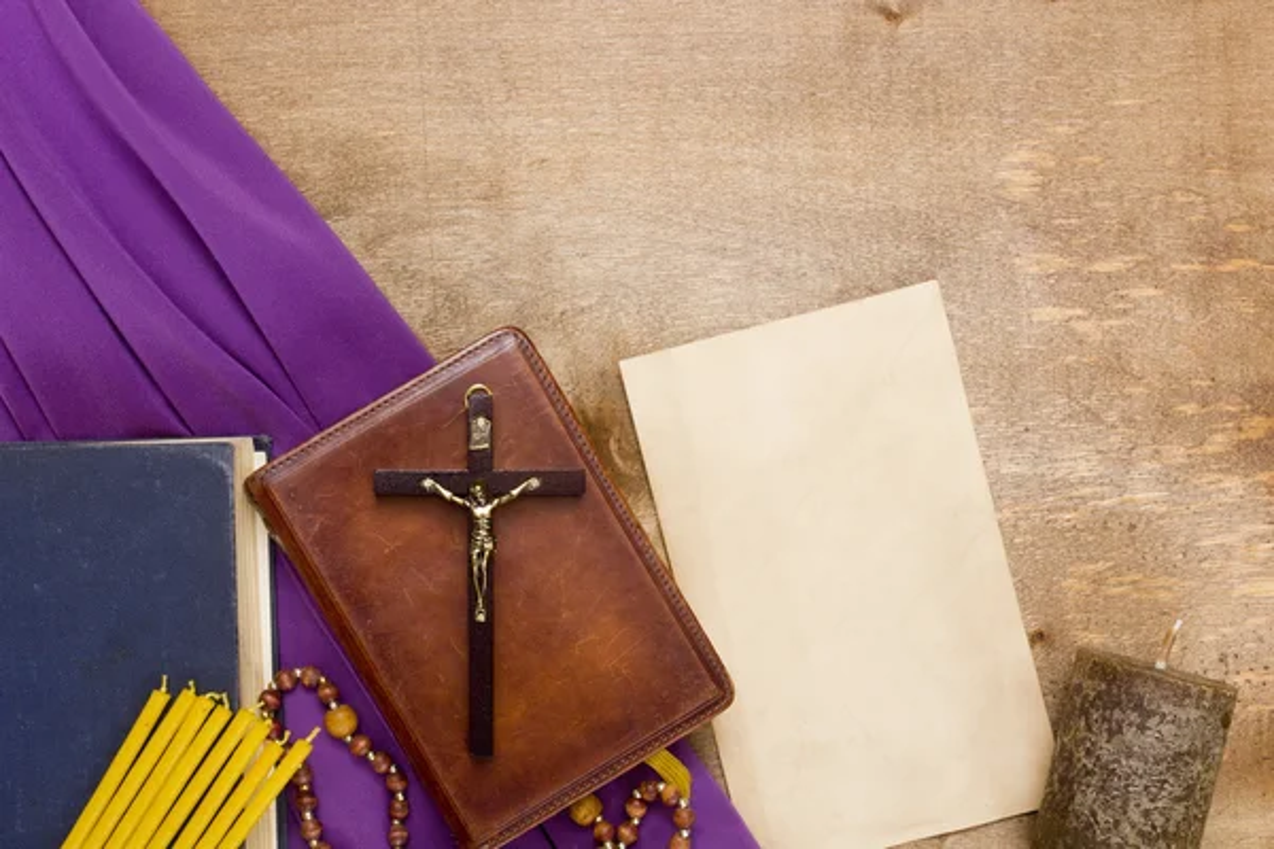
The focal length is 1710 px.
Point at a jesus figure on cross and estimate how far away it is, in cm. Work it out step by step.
Pixel: (480, 529)
Edge pixels: (478, 484), (480, 620)
Size in the image = √((480 - 478)² + (620 - 484)²) = 136 px
True size ≈ 5.9 cm
Depth = focal length × true size / size in the image = 1710 × 5.9 / 136 = 74.2 cm
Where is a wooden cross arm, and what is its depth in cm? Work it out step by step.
Pixel: (487, 478)
Edge pixels: (374, 480), (584, 480)
Size in the image = 584 - 374 = 210 px
True size ≈ 9.2 cm
Depth = focal length × true size / size in the image = 1710 × 9.2 / 210 = 74.9 cm
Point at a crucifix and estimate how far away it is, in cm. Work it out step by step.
Pixel: (480, 563)
Edge pixels: (480, 385), (485, 754)
Size in the image = √((485 - 480)² + (754 - 385)²) = 369 px
True size ≈ 16.1 cm
Depth = focal length × true size / size in the image = 1710 × 16.1 / 369 = 74.6 cm
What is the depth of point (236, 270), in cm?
78.4
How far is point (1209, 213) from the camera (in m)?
0.822
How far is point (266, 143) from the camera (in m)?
0.808
